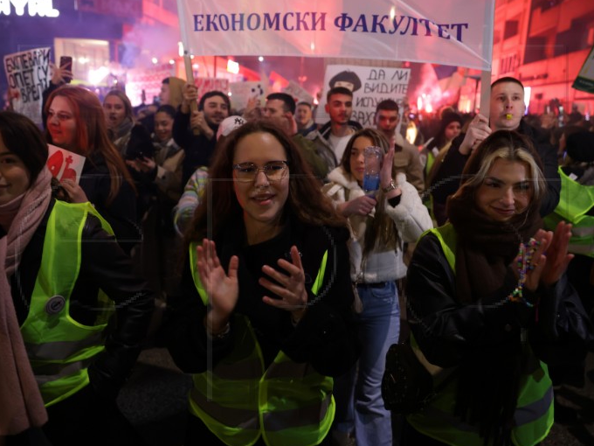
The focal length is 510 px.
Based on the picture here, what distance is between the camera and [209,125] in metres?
4.59

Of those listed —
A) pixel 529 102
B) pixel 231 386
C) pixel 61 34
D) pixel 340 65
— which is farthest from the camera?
pixel 61 34

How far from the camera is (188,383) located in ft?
12.3

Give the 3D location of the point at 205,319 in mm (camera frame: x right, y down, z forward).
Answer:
(-285, 301, 1600)

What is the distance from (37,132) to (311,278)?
1.10m

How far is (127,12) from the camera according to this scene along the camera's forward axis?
11.0 meters

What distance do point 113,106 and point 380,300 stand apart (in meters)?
2.77

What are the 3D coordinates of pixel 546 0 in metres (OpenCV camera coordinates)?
(2.80, -2.50, 5.82)

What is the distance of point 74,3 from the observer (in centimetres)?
838

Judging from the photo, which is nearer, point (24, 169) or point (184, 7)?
point (24, 169)

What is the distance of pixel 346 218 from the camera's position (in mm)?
1968

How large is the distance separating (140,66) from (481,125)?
951 centimetres

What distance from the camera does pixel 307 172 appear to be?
180 centimetres

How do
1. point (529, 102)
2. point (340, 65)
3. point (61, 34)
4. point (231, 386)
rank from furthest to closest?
1. point (61, 34)
2. point (340, 65)
3. point (529, 102)
4. point (231, 386)

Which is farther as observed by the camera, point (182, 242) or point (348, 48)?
point (348, 48)

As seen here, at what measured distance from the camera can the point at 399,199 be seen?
7.65ft

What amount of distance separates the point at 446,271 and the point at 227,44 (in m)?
1.70

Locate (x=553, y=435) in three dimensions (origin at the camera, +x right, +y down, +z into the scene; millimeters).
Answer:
(1619, 1343, 3273)

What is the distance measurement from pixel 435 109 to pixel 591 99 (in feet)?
17.7

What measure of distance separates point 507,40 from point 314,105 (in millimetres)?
3455

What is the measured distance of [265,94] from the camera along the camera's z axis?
7.17 metres

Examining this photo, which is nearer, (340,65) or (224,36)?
(224,36)

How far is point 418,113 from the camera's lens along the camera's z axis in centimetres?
1099
